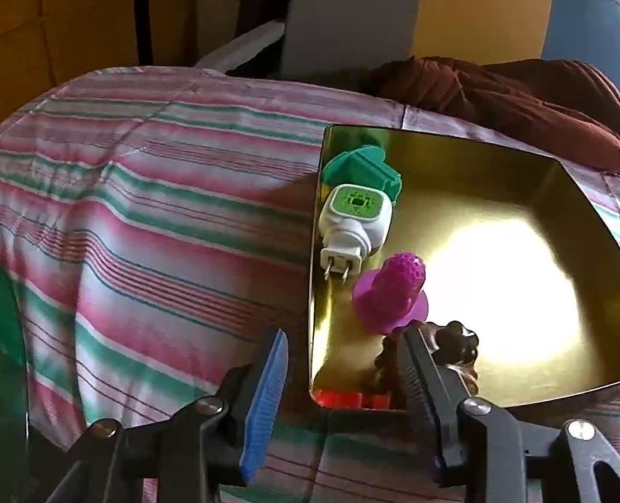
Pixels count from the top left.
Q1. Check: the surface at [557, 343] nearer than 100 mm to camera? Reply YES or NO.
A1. NO

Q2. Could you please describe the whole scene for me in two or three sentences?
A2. A shiny gold-colored tray sits on a striped cloth in pink, green and white, with several small, colorful objects gathered along its left side. Dark reddish-brown fabric lies bunched up behind the tray. Black gripper parts, one with a blue pad, reach in from the bottom of the view.

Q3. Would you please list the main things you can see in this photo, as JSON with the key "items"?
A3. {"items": ["gold-colored tray", "green plastic object", "white and green plug-in device", "magenta toy", "shiny brown object", "red object", "striped cloth", "dark reddish-brown fabric", "gripper fingers"]}

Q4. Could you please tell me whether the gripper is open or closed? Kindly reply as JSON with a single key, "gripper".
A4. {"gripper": "open"}

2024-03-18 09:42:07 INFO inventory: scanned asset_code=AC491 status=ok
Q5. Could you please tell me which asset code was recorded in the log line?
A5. The recorded asset code is AC491.

